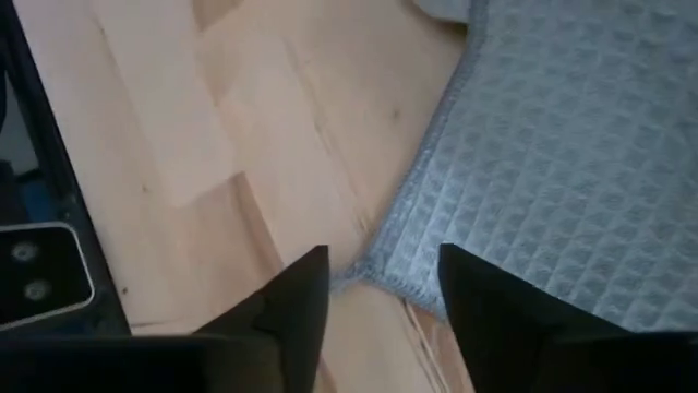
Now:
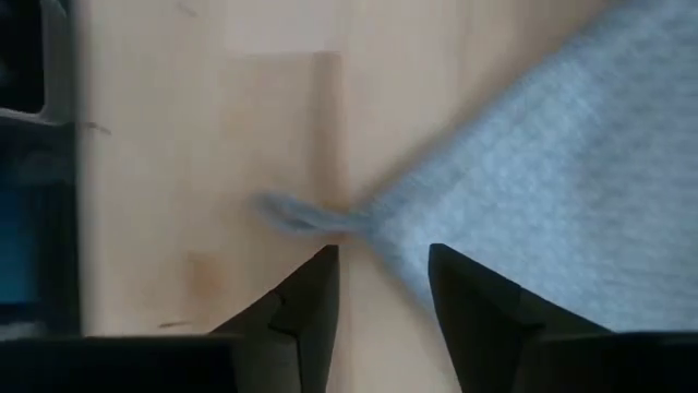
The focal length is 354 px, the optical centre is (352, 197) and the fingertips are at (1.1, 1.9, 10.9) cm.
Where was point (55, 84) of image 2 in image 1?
[93, 276]
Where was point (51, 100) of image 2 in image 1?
[96, 288]
